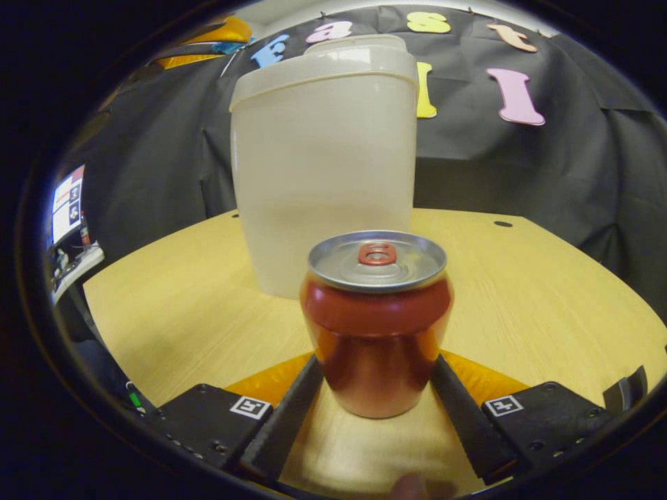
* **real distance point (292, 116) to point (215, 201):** 1019 millimeters
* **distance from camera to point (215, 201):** 993 millimeters
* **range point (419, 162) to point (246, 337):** 686 millimeters
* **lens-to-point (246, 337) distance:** 192 millimeters
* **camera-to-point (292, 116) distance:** 161 millimeters
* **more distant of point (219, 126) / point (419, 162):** point (219, 126)
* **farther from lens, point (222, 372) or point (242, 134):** point (242, 134)
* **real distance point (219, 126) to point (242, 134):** 980 millimeters
